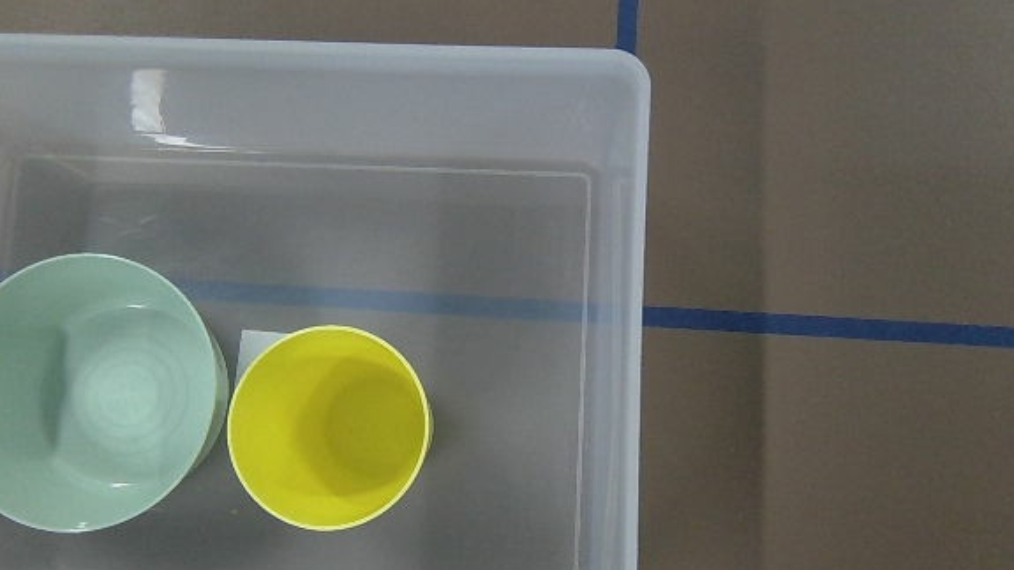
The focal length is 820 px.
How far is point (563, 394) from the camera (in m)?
0.393
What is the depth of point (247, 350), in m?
0.401
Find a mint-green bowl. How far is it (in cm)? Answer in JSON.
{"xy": [92, 378], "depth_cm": 39.8}
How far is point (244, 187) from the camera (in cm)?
40.9
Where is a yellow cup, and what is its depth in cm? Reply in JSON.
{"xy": [332, 413], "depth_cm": 39.1}
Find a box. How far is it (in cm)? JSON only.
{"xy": [438, 200], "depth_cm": 40.5}
